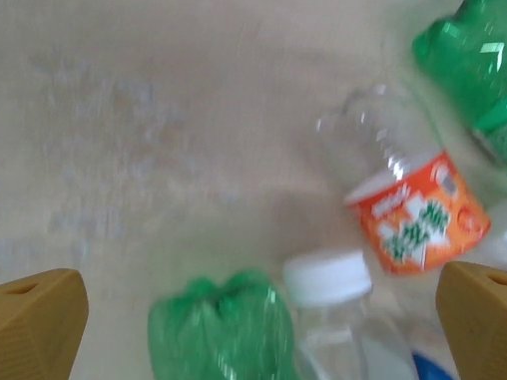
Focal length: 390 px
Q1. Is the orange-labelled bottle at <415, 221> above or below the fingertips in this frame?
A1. The orange-labelled bottle at <415, 221> appears above the fingertips in the frame.

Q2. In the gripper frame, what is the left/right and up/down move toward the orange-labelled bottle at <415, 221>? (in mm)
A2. It's 71 mm right and 37 mm down in the gripper's frame.

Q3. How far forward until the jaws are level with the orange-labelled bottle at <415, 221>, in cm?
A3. 7.2 cm forward.

